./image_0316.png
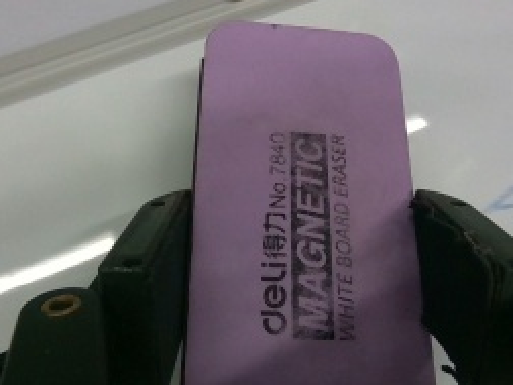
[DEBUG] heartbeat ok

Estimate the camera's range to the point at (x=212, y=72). 99 mm
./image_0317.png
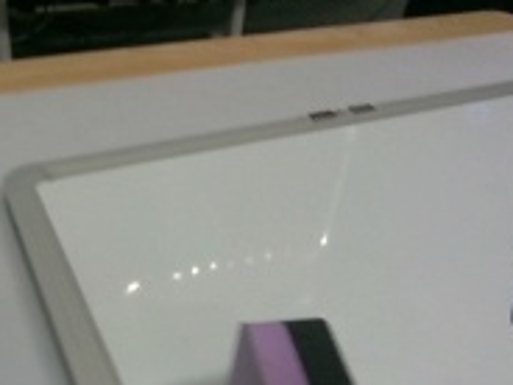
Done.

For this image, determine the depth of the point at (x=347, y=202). 352 mm
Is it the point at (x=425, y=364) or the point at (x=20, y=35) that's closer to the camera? the point at (x=425, y=364)
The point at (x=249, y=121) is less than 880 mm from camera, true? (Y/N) Y
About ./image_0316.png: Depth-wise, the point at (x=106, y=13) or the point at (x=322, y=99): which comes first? the point at (x=322, y=99)
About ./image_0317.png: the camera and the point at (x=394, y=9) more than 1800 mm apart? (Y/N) Y
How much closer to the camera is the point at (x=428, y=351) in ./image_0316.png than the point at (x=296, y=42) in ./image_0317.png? 522 mm
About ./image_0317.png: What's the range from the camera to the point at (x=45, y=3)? 1850 mm
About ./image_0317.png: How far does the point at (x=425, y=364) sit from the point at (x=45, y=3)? 1873 mm
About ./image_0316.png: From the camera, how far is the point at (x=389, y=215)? 90 mm
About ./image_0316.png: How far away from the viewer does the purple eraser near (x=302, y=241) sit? 86 mm
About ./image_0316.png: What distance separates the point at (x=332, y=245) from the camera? 86 mm
